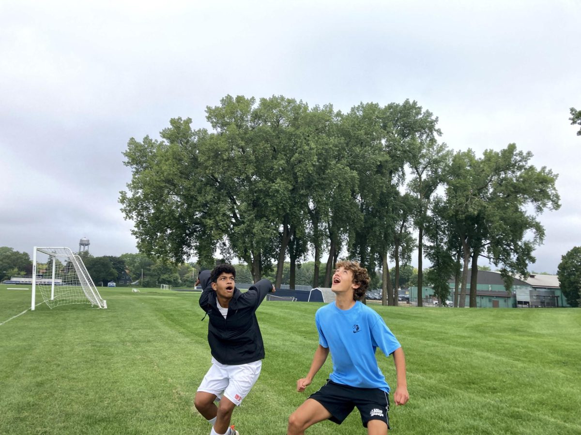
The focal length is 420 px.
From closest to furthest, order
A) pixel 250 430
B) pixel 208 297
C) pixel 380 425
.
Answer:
pixel 380 425, pixel 208 297, pixel 250 430

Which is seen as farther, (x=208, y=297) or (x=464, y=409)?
(x=464, y=409)

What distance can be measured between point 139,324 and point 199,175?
901 inches

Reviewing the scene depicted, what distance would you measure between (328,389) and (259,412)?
3152 mm

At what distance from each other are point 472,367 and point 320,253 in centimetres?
3518

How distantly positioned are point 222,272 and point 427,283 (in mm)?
56566

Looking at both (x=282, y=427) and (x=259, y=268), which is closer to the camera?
(x=282, y=427)

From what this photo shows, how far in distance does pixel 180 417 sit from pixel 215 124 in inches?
1475

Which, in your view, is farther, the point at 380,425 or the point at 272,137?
the point at 272,137

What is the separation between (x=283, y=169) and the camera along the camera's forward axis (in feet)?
130

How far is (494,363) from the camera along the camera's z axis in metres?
10.3

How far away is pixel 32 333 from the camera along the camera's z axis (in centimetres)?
1457

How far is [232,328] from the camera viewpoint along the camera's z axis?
15.5ft

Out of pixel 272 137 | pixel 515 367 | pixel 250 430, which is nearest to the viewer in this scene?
pixel 250 430

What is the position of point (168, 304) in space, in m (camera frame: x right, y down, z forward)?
(-7.53, 5.41, 26.20)

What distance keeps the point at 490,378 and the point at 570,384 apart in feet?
4.79

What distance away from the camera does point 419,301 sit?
4712 cm

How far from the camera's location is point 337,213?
41.5 metres

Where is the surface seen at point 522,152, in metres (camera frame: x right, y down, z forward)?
(23.88, -6.66, 43.66)

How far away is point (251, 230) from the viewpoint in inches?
1454

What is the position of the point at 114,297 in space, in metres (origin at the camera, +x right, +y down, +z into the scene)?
(-14.57, 6.59, 35.06)

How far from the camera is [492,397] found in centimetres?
750

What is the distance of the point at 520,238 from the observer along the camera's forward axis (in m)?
42.5
